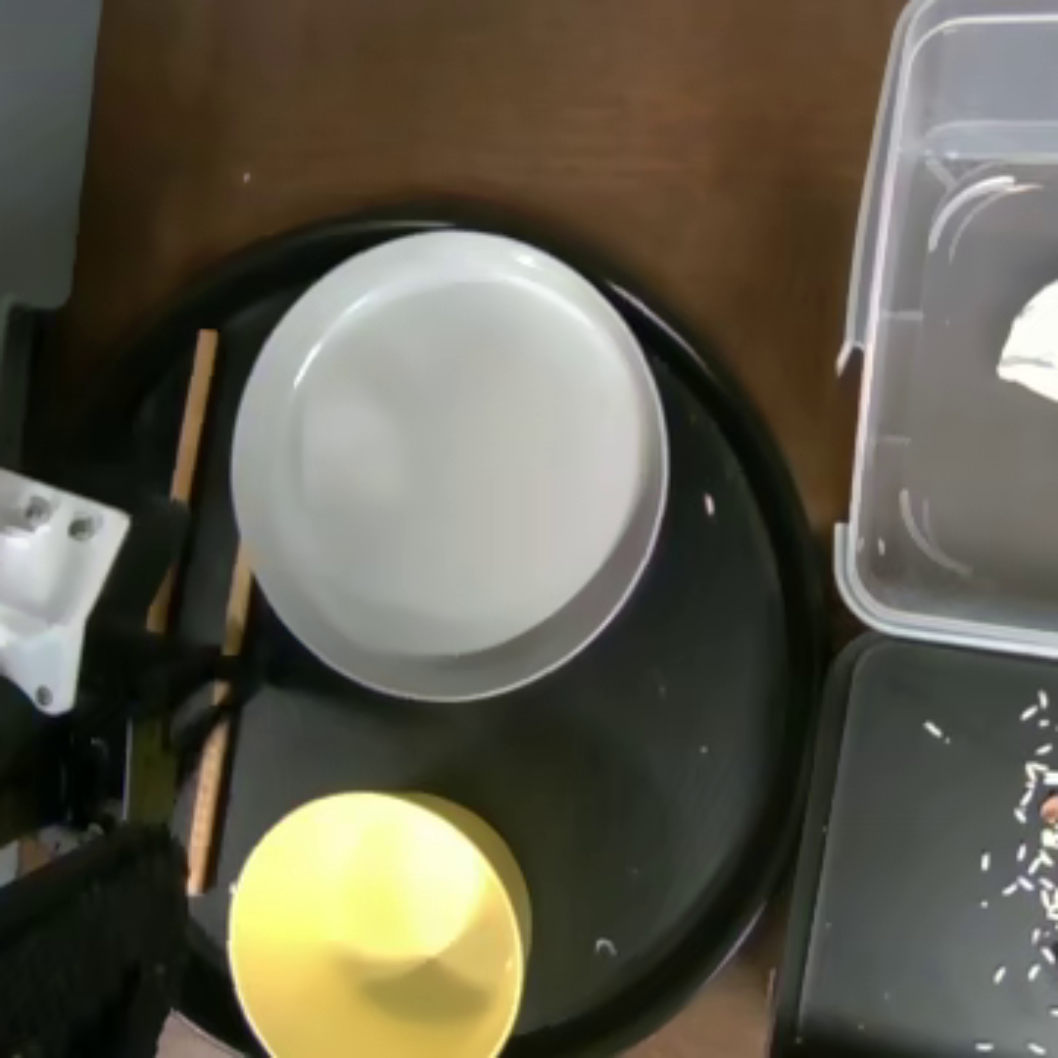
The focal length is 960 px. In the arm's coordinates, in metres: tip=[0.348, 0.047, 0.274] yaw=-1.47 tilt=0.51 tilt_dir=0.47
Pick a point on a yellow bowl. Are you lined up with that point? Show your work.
Yellow bowl: at (380, 944)
Where the gripper would land: (784, 650)
Gap right in the picture ~ -0.165 m
Gap up in the picture ~ -0.125 m
Picture right, in the arm's axes = (cos(yaw), sin(yaw)) = (cos(-1.47), sin(-1.47)) = (0.101, -0.995)
Picture up, in the arm's axes = (-sin(yaw), cos(yaw)) = (0.995, 0.101)
Move = gap right * picture right + gap up * picture up = -0.165 * (0.101, -0.995) + (-0.125) * (0.995, 0.101) = (-0.141, 0.152) m
Target = tip + move = (0.348, 0.047) + (-0.141, 0.152) = (0.207, 0.199) m
Distance to move = sqrt((-0.141)**2 + 0.152**2) = 0.207 m
Lined up (within 0.02 m)? 0.207 >= 0.02, so no
